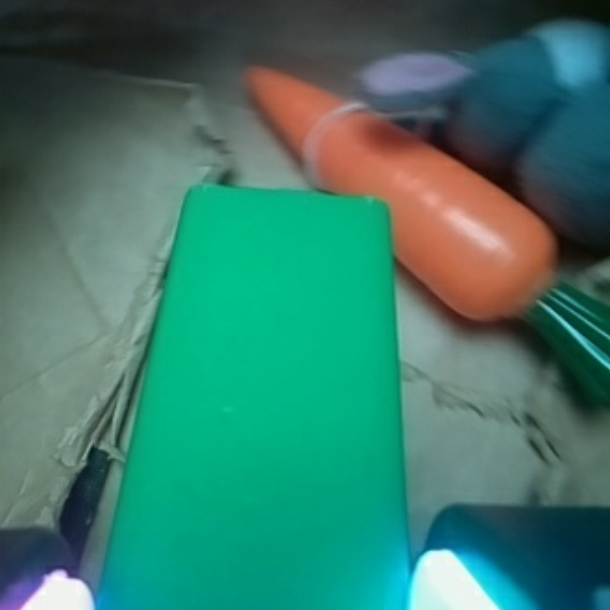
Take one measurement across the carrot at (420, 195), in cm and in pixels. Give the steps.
True span ≈ 8.4 cm
Edge pixels: (292, 78), (535, 300)
Span in pixels = √((535 - 292)² + (300 - 78)²) = 329 px
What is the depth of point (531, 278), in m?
0.14
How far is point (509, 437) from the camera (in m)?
0.15
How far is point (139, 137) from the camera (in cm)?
17.2
